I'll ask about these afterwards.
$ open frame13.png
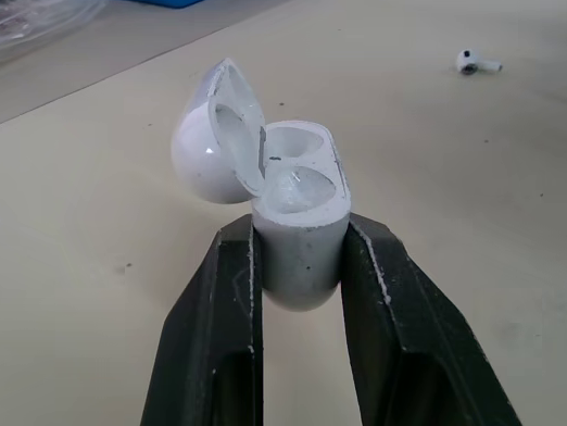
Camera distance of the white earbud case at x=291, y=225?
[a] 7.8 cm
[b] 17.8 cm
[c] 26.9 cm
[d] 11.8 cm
[a]
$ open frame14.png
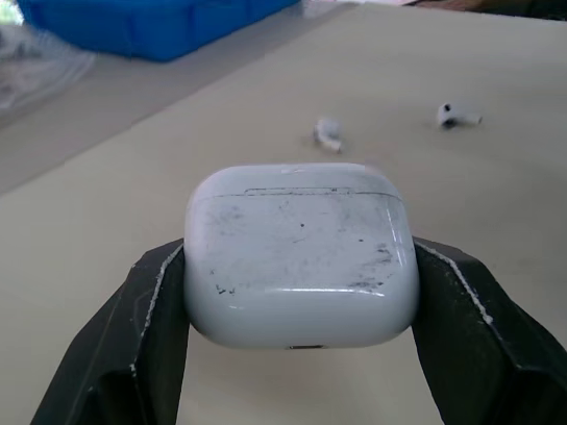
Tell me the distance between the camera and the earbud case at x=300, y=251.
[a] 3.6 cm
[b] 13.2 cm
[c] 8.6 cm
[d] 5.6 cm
[c]
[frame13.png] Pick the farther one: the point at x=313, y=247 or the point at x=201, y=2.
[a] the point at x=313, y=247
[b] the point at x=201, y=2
[b]
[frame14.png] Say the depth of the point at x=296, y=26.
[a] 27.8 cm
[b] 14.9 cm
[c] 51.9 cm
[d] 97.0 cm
[c]
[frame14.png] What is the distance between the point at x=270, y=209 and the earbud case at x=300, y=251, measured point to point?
1.3 cm
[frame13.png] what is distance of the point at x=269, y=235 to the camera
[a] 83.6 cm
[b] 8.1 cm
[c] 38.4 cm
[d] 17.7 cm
[b]
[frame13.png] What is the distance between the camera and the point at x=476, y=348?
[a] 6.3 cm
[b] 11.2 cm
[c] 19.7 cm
[a]
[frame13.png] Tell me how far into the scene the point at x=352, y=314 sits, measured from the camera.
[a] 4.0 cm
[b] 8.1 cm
[b]
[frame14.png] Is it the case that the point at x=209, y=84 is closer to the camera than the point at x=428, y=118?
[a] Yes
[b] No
[b]
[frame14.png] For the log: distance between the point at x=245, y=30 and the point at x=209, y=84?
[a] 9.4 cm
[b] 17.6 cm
[b]
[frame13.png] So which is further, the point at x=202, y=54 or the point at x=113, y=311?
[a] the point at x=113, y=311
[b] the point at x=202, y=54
[b]
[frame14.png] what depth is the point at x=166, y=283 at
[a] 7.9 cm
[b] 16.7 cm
[a]
